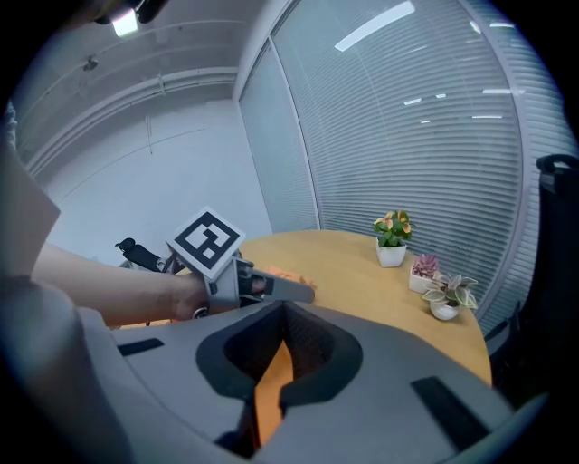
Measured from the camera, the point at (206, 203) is 66.6 inches away.
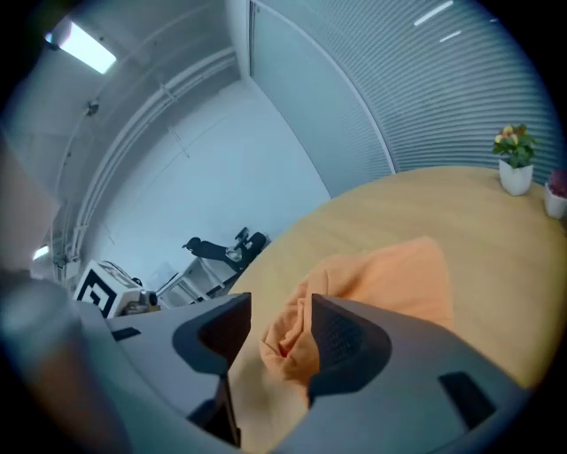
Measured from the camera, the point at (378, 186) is 17.7 inches away.
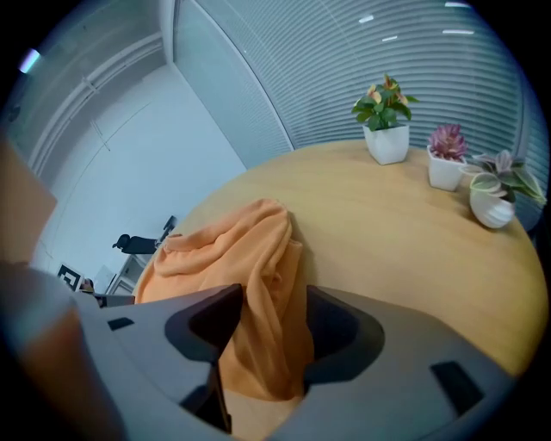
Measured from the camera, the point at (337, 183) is 8.3 inches away.
